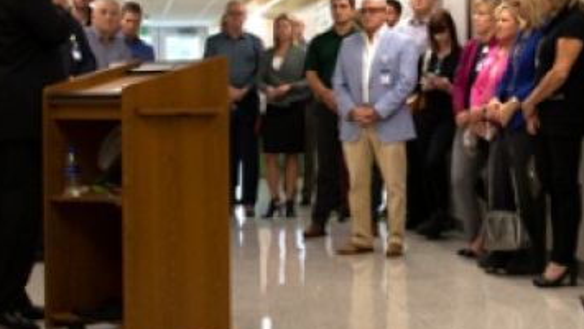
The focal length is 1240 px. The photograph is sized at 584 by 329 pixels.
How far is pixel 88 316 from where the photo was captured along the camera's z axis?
16.1 feet

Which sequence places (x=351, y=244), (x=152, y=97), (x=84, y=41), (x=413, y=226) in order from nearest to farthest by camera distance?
(x=152, y=97), (x=84, y=41), (x=351, y=244), (x=413, y=226)

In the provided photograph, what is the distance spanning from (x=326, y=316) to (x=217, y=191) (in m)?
0.88

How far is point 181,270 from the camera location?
4.62 meters

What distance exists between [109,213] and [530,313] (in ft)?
5.96

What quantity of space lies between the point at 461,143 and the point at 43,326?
9.85 ft

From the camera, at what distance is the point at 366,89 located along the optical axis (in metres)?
7.22

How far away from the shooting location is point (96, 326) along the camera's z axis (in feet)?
16.9

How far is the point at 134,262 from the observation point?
451 cm

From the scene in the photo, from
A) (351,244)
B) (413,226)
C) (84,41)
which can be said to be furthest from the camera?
(413,226)

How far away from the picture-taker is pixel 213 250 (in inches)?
183

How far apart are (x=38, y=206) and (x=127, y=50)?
346cm

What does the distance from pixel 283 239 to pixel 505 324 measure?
3.29 m

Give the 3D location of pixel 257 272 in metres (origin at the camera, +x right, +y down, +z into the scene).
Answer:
(-0.18, 0.57, 6.60)

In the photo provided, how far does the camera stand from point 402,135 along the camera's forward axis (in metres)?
7.18

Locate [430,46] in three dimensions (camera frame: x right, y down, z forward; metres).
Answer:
(0.90, -0.76, 8.01)

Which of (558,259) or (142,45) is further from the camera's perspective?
(142,45)

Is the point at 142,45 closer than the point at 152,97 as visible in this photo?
No

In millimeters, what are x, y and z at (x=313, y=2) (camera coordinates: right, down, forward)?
(285, -2149, 16460)

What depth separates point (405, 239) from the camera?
8125mm

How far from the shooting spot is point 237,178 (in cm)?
1013

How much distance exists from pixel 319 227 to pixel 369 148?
0.99 meters
